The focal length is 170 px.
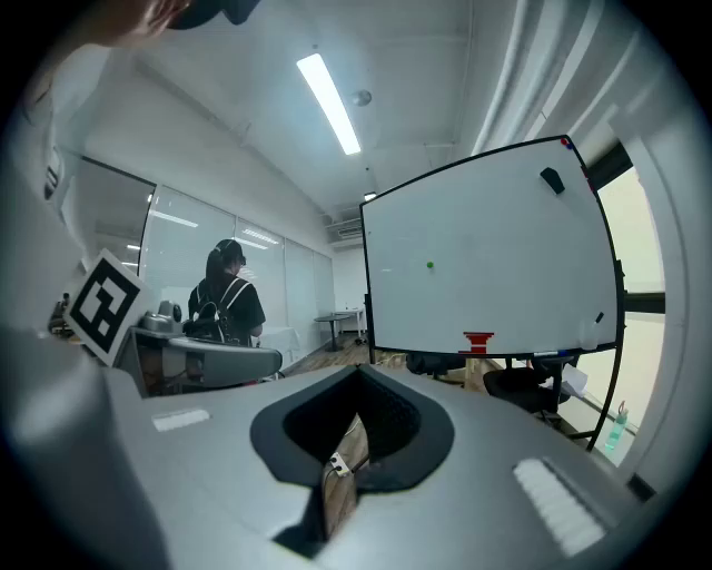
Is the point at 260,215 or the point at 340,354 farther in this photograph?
the point at 340,354

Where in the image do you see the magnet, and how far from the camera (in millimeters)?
(429,265), 775 millimeters

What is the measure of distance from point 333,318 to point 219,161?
3.285m

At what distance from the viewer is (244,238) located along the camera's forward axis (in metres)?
2.131

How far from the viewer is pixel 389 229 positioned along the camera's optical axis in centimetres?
91.5

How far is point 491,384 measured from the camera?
2.957ft

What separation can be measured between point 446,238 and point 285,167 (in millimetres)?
2850

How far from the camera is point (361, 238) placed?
4.495 m

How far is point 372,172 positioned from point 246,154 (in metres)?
2.095

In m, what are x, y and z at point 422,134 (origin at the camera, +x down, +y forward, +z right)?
(-1.913, 1.667, 0.829)

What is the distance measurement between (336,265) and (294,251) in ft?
5.859

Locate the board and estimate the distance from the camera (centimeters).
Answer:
[501,278], 57.5 centimeters

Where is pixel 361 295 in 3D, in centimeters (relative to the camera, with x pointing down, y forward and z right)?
(35.8, 468.4, 9.3)

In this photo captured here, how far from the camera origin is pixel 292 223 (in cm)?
311.6

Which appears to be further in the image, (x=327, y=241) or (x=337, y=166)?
(x=327, y=241)

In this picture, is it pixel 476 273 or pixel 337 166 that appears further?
pixel 337 166

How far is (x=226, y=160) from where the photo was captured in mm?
1691

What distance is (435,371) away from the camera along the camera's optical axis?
1386 mm

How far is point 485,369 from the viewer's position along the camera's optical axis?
1.949 metres
